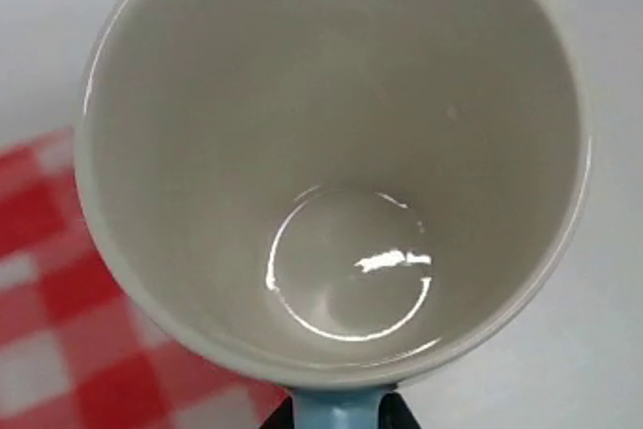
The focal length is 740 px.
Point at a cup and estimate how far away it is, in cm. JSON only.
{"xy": [332, 141], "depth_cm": 16.7}
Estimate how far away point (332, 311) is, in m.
0.177
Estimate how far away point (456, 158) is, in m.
0.153
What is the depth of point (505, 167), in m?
0.139
